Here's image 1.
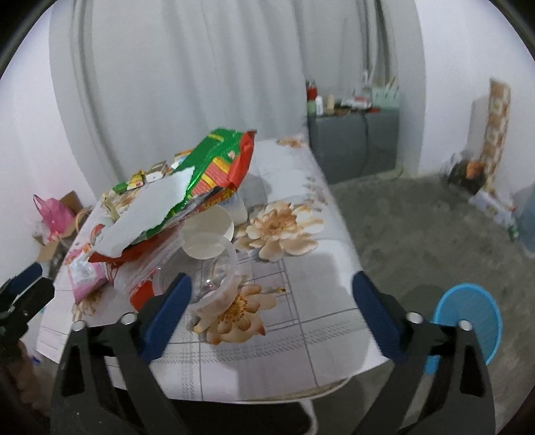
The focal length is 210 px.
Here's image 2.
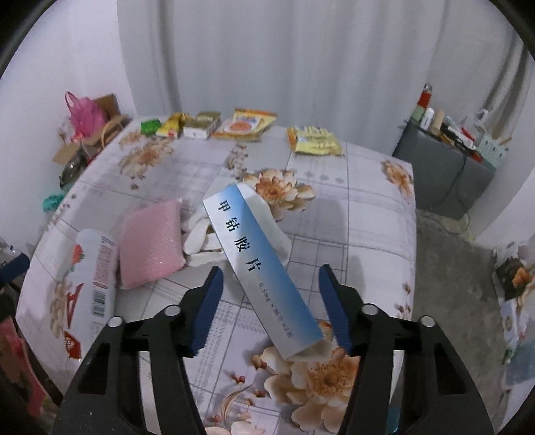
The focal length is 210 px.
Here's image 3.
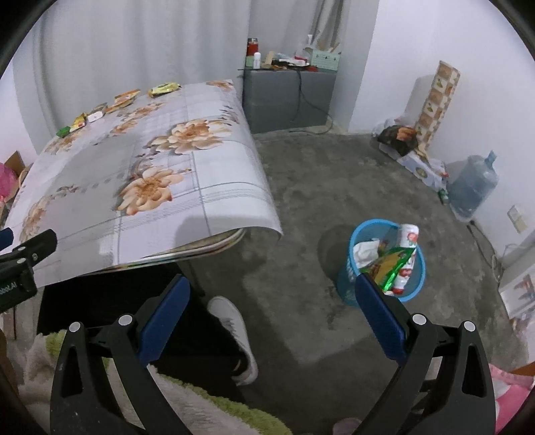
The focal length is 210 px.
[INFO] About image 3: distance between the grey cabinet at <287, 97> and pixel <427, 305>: 123.4 centimetres
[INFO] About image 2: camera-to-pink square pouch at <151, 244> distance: 19.4 centimetres
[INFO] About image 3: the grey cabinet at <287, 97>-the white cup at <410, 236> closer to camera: The white cup
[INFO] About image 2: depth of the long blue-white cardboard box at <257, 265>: 13.3 centimetres
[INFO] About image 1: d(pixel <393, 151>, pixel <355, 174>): 32.5 centimetres
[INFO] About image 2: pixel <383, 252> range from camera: 22.6 centimetres
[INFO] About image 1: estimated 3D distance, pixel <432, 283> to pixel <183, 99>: 135.2 centimetres
